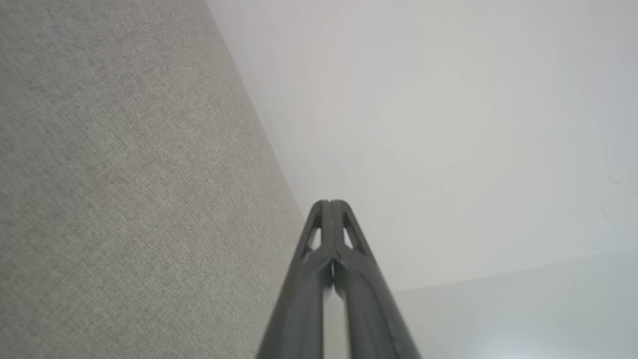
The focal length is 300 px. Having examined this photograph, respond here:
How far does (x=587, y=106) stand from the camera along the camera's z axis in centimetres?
50.1

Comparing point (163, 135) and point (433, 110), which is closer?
point (163, 135)

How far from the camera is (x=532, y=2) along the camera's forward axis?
0.436 metres

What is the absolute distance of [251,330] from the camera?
27.2 cm

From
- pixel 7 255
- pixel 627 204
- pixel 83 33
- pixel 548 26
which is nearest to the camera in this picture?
pixel 7 255

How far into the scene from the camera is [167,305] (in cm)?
19.7

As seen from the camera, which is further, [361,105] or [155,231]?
[361,105]

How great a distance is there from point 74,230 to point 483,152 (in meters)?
0.612

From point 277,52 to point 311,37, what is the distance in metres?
0.070

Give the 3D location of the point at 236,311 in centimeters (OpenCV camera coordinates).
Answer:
(-6.8, 10.8, 25.9)

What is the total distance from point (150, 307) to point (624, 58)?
2.330ft

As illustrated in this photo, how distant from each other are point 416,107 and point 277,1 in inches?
12.18

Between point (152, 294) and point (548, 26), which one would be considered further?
point (548, 26)

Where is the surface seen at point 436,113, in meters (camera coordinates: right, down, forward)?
(0.220, -0.124, 0.556)

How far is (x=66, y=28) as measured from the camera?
0.549 ft

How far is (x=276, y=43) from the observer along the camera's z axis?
541 millimetres

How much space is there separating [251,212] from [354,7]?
0.390 meters

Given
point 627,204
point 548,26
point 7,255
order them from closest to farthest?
1. point 7,255
2. point 548,26
3. point 627,204

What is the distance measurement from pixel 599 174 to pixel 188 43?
73.8 centimetres

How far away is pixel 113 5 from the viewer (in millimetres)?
203

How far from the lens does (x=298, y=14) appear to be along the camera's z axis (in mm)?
511

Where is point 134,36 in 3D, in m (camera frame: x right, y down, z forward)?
(-0.134, -0.103, 0.216)

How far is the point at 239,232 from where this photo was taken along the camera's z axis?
286 millimetres
